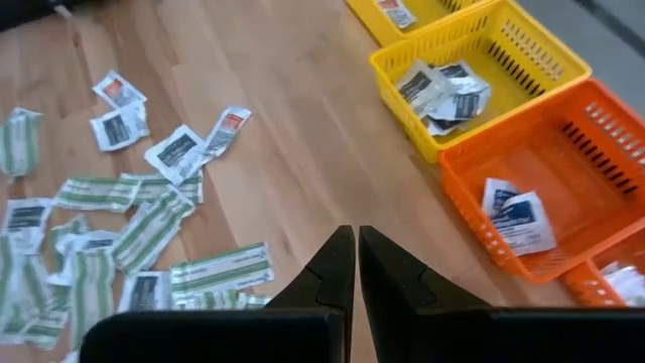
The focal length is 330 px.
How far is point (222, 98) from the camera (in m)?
0.357
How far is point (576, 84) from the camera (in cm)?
26.4
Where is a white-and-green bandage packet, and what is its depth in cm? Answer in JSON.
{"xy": [18, 130], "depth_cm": 35.5}
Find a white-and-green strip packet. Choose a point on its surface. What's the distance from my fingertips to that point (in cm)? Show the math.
Where the fingertips would meet: pixel (360, 236), depth: about 10.9 cm
White-and-green strip packet: pixel (91, 295), depth: about 27.7 cm
Forward = object depth - fingertip depth = 27.7 - 10.9 = 16.8 cm
Right of the fingertips: about -21.6 cm
Down from the fingertips: about 8.1 cm
Distance = sqrt(forward^2 + right^2 + down^2) = sqrt(16.8^2 + (-21.6)^2 + 8.1^2) = 28.5 cm
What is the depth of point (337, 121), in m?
0.335
